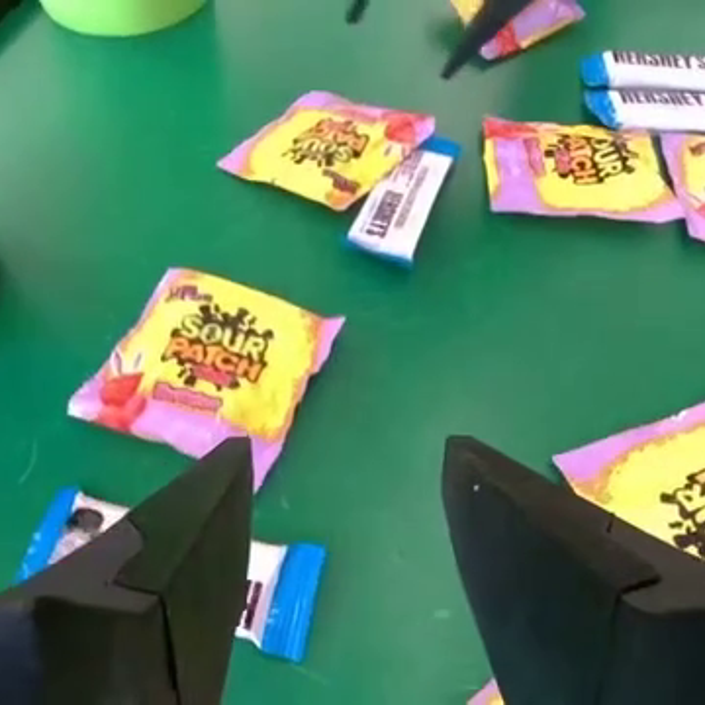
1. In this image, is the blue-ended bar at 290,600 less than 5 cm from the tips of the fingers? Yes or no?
No
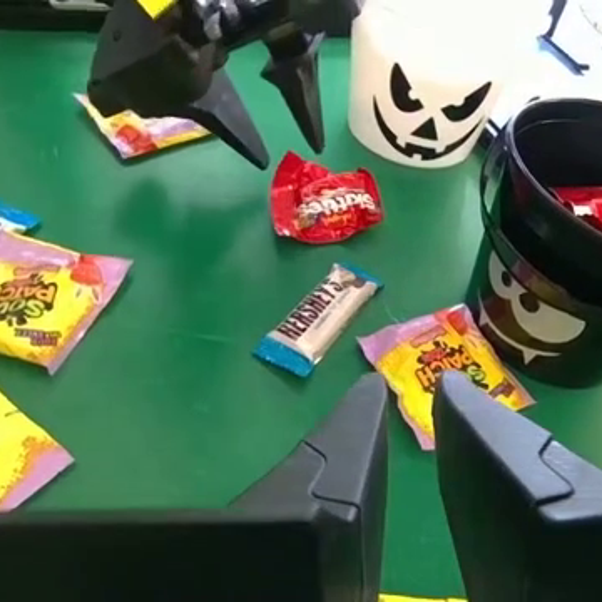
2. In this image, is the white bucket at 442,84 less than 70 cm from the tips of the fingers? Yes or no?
Yes
